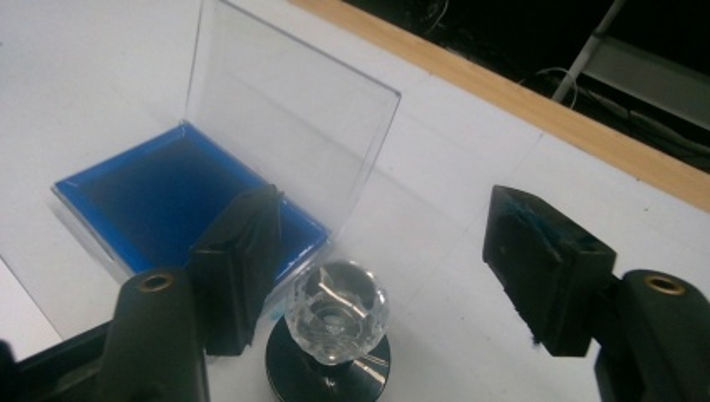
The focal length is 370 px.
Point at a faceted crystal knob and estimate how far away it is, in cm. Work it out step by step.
Pixel: (335, 304)
Endpoints: (289, 324), (388, 300)
Apparent span = sqrt((388 - 289)**2 + (324 - 300)**2) = 102 px
True span ~ 3.3 cm
Depth = focal length * true span / apparent span = 370 * 3.3 / 102 = 12.0 cm
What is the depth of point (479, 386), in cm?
17.2
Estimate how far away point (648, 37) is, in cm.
125.7
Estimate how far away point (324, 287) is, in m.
0.12
